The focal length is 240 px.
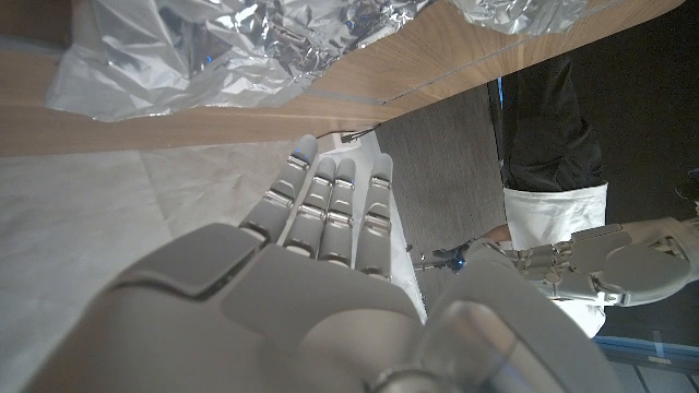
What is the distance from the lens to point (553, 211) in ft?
2.94

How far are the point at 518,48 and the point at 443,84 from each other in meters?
0.13

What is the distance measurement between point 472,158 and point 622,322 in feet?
4.05

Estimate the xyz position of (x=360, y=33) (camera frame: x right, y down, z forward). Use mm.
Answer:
(6, -140, 214)

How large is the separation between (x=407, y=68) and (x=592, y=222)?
3.308 ft

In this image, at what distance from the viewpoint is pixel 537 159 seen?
85.4 cm

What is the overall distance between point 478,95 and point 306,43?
1686mm

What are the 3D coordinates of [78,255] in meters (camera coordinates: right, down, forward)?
(-0.351, 0.060, 0.309)

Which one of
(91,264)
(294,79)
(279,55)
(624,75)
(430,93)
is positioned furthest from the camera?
(624,75)

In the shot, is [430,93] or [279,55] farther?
[430,93]

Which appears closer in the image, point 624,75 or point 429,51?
point 429,51

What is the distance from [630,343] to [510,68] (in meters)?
1.89

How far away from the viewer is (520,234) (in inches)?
40.75

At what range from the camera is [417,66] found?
34.8 cm

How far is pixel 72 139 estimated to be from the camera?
284mm

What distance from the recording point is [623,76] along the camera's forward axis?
1.12m

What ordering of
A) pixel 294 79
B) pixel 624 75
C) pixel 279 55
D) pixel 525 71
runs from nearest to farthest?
pixel 279 55 < pixel 294 79 < pixel 525 71 < pixel 624 75

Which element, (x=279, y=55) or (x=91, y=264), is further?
(x=91, y=264)

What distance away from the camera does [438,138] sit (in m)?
1.72

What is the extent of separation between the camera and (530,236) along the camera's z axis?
1.00m

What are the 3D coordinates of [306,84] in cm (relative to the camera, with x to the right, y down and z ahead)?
(-5.2, -12.2, 26.6)

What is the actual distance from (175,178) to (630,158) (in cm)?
180.8

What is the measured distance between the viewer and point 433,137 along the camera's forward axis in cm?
172.9
